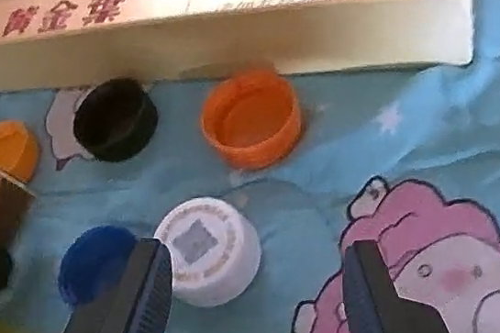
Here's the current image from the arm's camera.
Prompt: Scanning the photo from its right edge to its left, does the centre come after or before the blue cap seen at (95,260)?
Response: before

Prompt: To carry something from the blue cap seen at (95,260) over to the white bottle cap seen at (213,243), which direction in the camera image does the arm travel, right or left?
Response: right

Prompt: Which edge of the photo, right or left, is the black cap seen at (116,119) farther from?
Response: right

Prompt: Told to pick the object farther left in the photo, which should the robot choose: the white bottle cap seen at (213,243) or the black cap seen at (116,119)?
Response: the black cap

